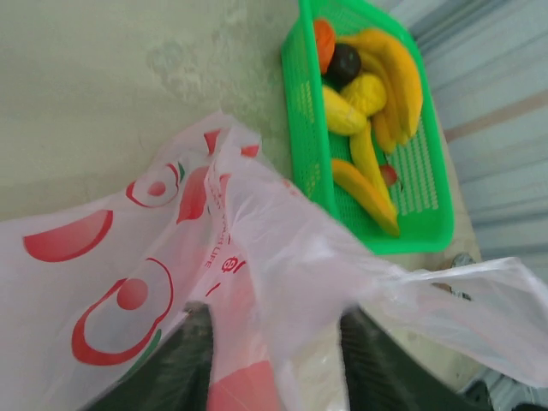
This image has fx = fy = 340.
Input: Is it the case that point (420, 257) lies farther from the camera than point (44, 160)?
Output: Yep.
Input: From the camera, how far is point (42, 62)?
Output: ~31.4 cm.
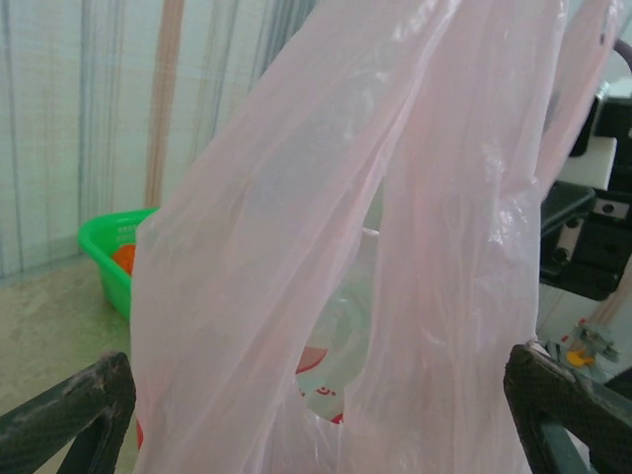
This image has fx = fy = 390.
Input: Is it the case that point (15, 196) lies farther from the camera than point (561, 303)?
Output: Nope.
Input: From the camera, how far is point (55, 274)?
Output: ~53.7 cm.
